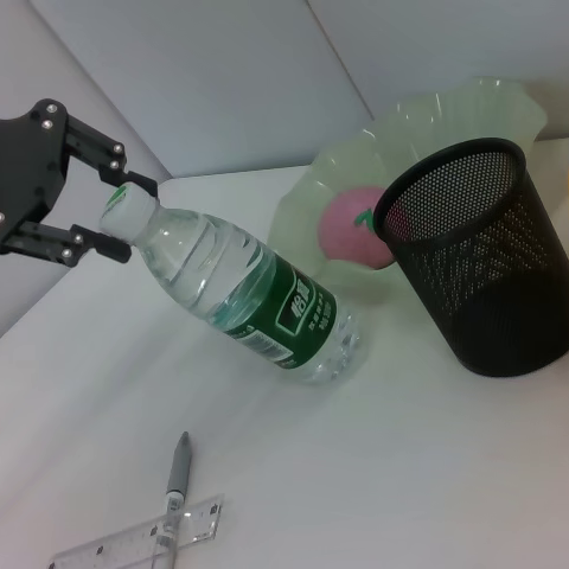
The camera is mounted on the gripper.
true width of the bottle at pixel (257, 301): 5.9 cm
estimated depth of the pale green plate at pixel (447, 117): 56.9 cm
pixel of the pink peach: (350, 224)
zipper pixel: not in view
